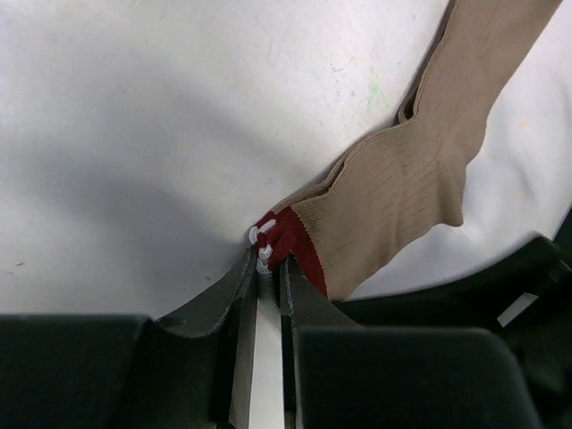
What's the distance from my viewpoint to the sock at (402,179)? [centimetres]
19.9 cm

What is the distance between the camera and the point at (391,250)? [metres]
0.217 m

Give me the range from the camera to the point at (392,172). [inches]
7.6 in

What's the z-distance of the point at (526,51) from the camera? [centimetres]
22.5 cm

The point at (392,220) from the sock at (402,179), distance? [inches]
1.0 in

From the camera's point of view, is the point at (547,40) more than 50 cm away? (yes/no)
no

